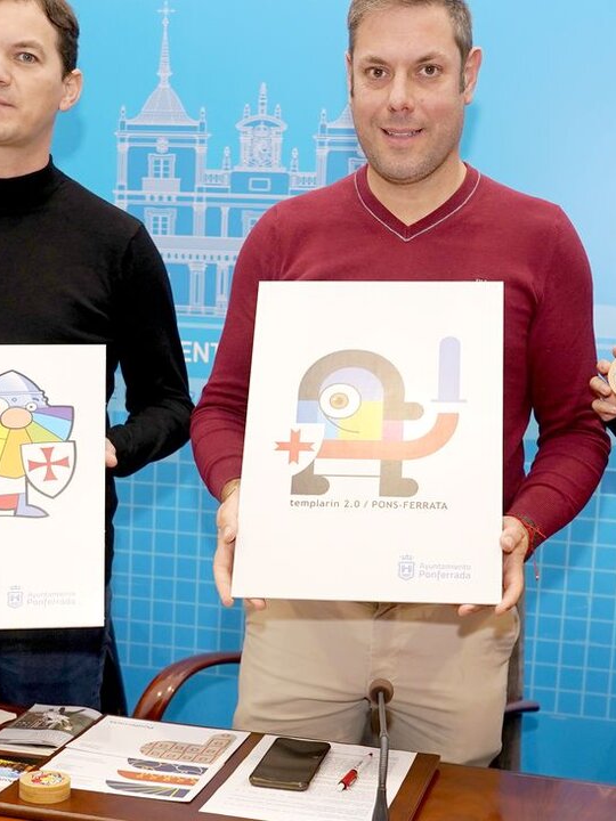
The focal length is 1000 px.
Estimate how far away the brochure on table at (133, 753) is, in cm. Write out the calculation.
Edges: (43, 767), (246, 735)
Real size across the line of sight: about 29.0 cm
Size in the image = sqrt((246 - 43)^2 + (767 - 735)^2) = 206 px
Distance = focal length * real size / size in the image = 1000 * 29.0 / 206 = 140.8 cm
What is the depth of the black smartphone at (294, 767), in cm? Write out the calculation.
Edges: (250, 782), (330, 745)
Real size across the line of sight: about 12.3 cm
Size in the image = sqrt((330 - 250)^2 + (782 - 745)^2) = 88 px
Distance = focal length * real size / size in the image = 1000 * 12.3 / 88 = 139.8 cm
